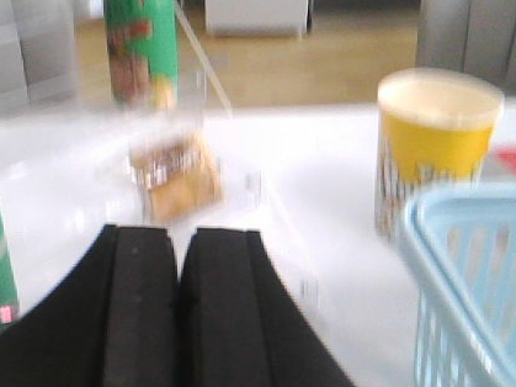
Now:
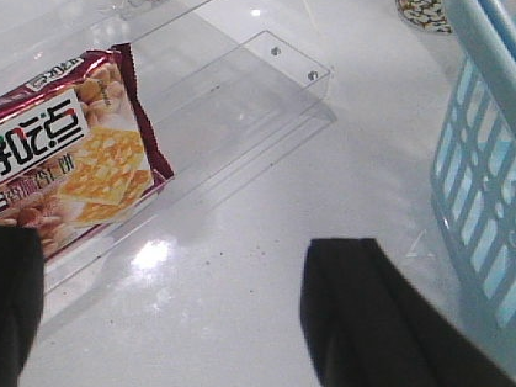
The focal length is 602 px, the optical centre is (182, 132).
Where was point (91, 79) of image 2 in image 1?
hidden
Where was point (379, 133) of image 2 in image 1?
[366, 344]
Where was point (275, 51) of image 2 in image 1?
hidden
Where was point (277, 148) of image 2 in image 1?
hidden
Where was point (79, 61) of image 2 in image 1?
hidden
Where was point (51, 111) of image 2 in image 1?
hidden
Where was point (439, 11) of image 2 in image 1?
hidden
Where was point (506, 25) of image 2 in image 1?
[440, 260]
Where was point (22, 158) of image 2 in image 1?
hidden
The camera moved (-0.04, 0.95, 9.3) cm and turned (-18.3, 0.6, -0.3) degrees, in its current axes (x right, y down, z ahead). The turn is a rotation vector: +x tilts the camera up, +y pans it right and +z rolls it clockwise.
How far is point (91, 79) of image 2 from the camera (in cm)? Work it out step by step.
Match in image 1: hidden, so can't triangulate
Depth by eye ≈ 38.2 cm
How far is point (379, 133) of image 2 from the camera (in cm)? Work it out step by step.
Match in image 1: (366, 344)
Lens distortion: small
Without the rotation = (366, 344) rotated by (18.3, -0.6, 0.3) degrees = (348, 144)
Disparity in x = 348 − 379 = -31 px
Pixels from centre = 348 − 182 = 166 px
Depth = (focal length × move right − pixels from centre × move ahead) ÷ disparity = (602 × (-0.04) − 166 × 9.3) ÷ (-31) = (-24.08 − 1543.8) ÷ (-31) = -1567.88 ÷ (-31) = 50.6 cm
